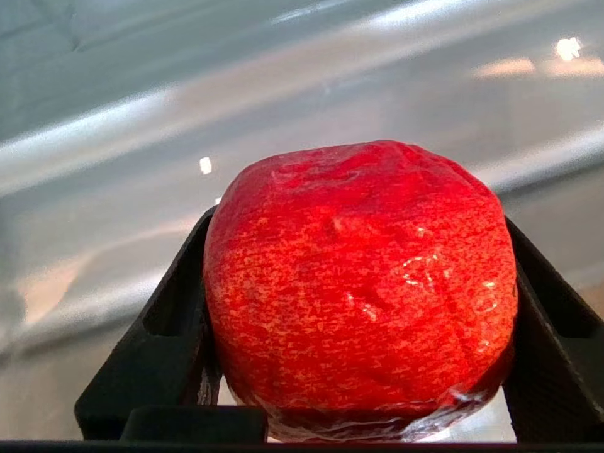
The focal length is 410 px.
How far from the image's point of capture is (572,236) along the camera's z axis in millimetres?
236

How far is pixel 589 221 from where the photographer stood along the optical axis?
0.776 feet

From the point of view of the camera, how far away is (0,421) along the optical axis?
0.848 feet

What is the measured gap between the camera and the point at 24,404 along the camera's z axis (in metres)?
0.258

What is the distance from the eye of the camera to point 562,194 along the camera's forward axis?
242 mm

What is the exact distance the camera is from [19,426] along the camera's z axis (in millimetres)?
256

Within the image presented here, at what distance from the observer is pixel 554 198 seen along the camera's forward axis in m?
0.242

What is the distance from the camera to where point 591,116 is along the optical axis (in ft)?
0.662

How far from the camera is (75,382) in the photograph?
0.843 ft
